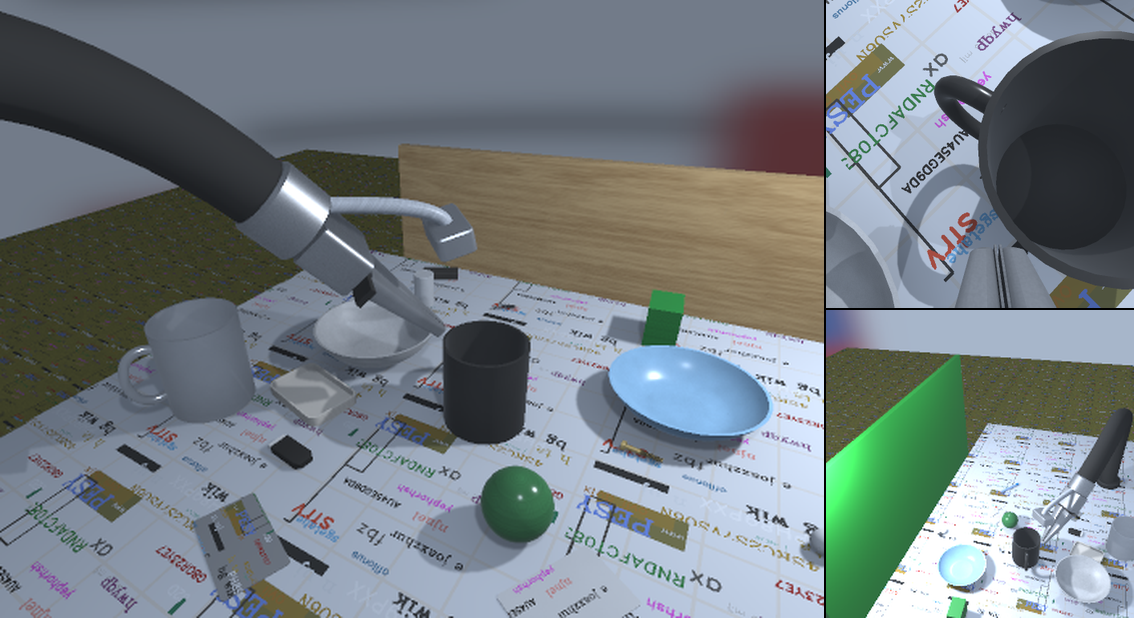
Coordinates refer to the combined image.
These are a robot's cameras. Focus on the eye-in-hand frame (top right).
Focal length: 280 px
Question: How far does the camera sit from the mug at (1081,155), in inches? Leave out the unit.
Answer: 7.0

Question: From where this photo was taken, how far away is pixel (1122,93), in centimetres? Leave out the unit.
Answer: 12.9

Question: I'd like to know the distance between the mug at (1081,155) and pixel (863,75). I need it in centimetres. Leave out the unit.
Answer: 16.9

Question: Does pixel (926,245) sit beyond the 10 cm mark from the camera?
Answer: yes

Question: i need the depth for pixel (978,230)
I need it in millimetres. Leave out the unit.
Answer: 176

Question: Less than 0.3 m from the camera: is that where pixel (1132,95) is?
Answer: yes

